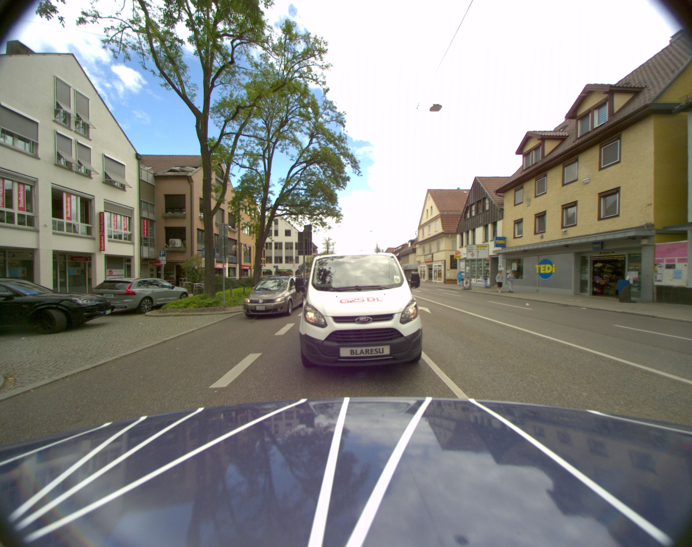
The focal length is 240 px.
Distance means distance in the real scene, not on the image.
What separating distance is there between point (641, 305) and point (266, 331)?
1605 centimetres

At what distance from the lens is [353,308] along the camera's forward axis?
350cm

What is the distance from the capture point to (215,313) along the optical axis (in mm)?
10412

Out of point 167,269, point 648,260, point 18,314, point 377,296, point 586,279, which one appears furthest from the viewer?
point 167,269

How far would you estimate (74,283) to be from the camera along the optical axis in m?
18.6

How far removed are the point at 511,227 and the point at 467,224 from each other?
274 inches

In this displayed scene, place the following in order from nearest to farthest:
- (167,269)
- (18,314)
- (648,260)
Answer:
(18,314)
(648,260)
(167,269)

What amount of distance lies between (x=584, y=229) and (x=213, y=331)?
1968 cm

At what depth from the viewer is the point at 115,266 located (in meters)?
21.3

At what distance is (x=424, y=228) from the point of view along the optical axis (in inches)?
1702

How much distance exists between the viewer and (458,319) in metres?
8.36

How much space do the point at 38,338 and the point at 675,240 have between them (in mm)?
24673

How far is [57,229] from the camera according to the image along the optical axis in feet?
49.5

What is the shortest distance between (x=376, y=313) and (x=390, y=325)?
0.26 m

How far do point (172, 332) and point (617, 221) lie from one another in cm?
2036

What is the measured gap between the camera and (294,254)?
59578mm

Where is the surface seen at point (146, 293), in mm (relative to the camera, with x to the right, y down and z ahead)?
(-9408, 815, 11367)

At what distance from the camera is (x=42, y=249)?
14197 millimetres

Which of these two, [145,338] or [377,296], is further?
[145,338]

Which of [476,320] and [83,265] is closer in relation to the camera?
[476,320]

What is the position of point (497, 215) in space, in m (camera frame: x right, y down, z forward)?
(13.69, -5.50, 22.14)

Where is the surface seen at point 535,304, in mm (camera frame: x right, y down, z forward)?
(9818, 1472, 12685)

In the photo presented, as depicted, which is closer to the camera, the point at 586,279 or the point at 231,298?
the point at 231,298
